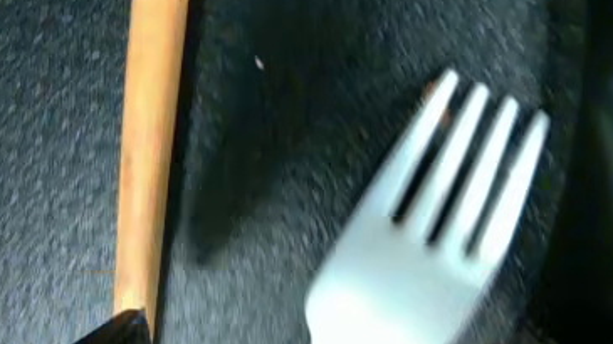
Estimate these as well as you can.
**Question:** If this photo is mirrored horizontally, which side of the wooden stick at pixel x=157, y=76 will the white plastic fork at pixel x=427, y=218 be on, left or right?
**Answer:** left

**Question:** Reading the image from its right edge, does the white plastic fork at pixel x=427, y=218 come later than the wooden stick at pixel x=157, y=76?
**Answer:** no

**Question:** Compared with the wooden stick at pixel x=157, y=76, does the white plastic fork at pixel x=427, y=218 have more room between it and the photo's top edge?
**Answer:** yes

